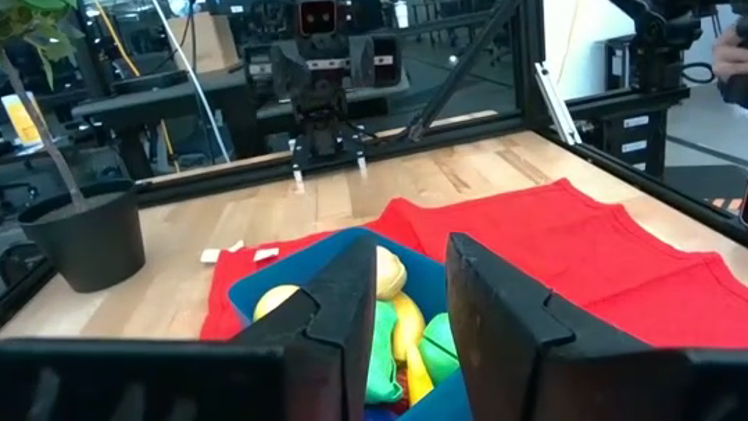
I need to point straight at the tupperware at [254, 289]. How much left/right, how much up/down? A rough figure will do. You'd go 104 mm left and 150 mm down.
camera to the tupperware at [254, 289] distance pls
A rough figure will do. That's 355 mm.
